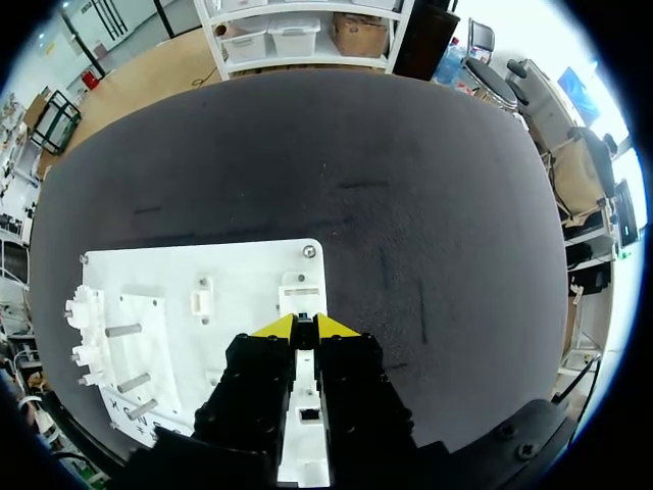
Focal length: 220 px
estimated depth of the spot at (337,275) (cm): 16.6
lens-to-spot at (136,283) distance (cm): 15.0
dist the spot at (353,336) to the spot at (412,257) (cm): 11.0
nearest to cam (the spot at (301,99)|the spot at (170,203)): spot at (170,203)
the spot at (412,257) camera distance (cm): 17.0
the spot at (353,336) camera depth (cm): 8.6
depth of the spot at (400,183) (cm): 18.4
point-to-point distance the spot at (136,283)–the spot at (301,99) (cm): 25.6
